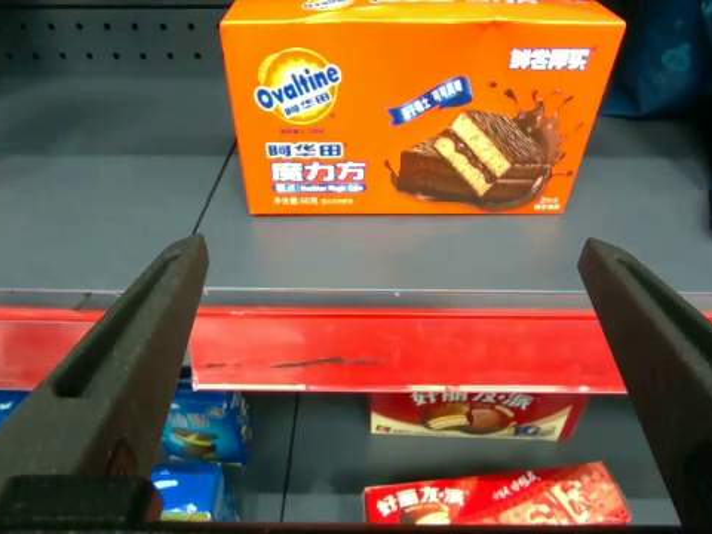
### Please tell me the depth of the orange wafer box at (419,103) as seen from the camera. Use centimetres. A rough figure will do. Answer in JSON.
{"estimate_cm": 24}

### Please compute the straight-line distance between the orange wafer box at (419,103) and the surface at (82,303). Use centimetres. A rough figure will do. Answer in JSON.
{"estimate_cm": 19}

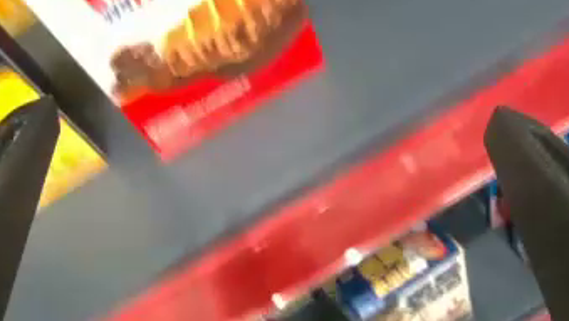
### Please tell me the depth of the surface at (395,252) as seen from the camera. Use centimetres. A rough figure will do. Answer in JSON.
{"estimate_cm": 49}

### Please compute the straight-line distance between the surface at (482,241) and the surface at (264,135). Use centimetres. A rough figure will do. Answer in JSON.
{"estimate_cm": 44}

